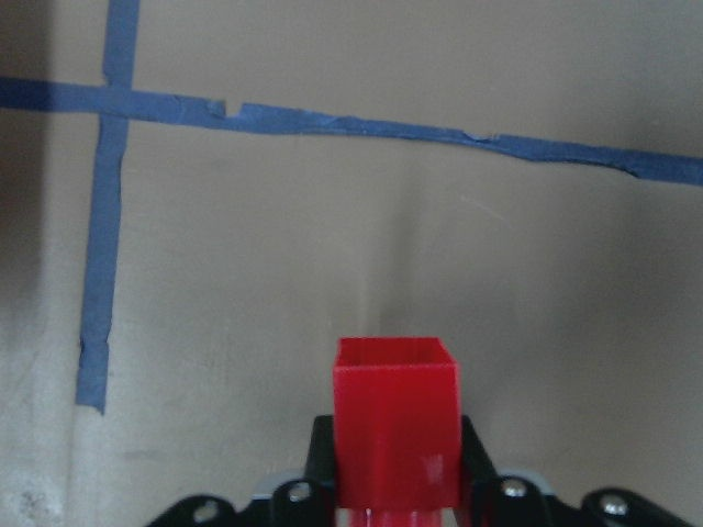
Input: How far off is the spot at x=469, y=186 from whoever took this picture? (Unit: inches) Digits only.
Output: 7.0
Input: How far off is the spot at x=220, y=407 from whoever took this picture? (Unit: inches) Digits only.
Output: 7.0
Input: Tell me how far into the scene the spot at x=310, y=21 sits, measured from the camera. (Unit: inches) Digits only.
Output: 6.7
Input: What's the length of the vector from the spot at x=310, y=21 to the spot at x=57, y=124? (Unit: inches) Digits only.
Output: 3.6
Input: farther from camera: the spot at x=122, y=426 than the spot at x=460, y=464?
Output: Yes.
